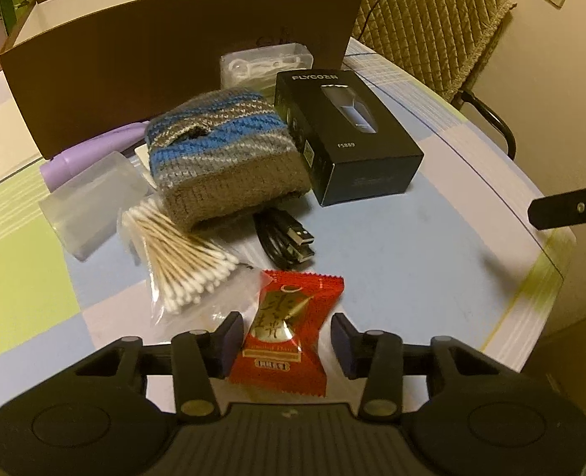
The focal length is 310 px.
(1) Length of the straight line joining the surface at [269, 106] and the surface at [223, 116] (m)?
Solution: 0.034 meters
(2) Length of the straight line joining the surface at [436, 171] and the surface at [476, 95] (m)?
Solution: 0.666 meters
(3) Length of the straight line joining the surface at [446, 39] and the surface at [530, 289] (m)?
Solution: 0.706 meters
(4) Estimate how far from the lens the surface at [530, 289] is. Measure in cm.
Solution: 22.1 centimeters
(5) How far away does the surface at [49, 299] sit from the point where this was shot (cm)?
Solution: 16.0 centimeters
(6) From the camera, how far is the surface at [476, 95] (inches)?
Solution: 27.8 inches
